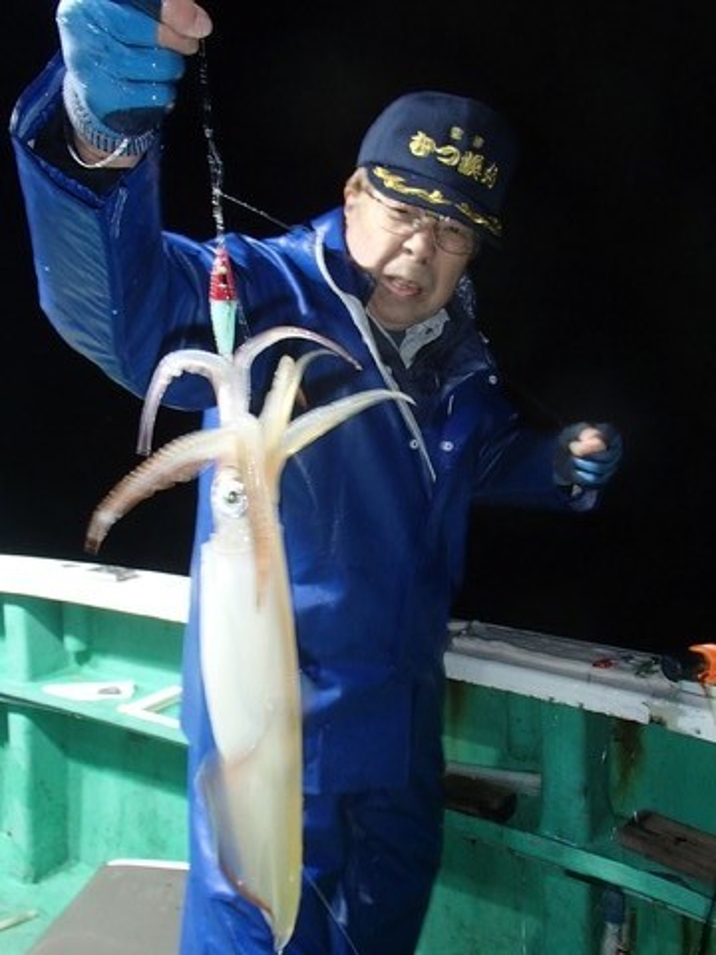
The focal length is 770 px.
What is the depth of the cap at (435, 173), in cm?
93.0
